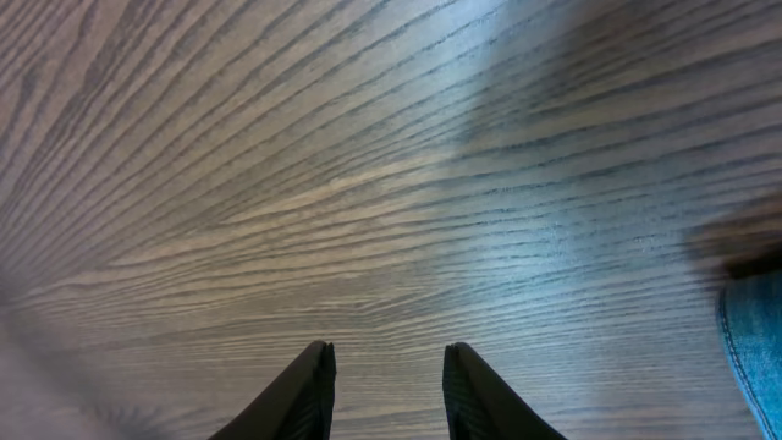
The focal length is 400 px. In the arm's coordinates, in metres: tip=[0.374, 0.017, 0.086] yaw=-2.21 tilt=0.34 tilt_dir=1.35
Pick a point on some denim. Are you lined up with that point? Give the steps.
Denim: at (750, 300)
Spot straight below the gripper: (455, 187)
Gap right in the image ≈ 0.105 m
Gap up in the image ≈ -0.014 m
Image right, in the arm's axes = (cos(yaw), sin(yaw)) = (cos(-2.21), sin(-2.21)) = (-0.597, -0.803)
Image up, in the arm's axes = (-sin(yaw), cos(yaw)) = (0.803, -0.597)
Move = gap right × image right + gap up × image up = 0.105 × (-0.597, -0.803) + (-0.014) × (0.803, -0.597) = (-0.074, -0.076) m
Goal = tip + move = (0.374, 0.017) + (-0.074, -0.076) = (0.300, -0.059) m
Distance to move = √((-0.074)² + (-0.076)²) = 0.106 m
Lined up (within 0.02 m)? 0.106 ≥ 0.02, so no
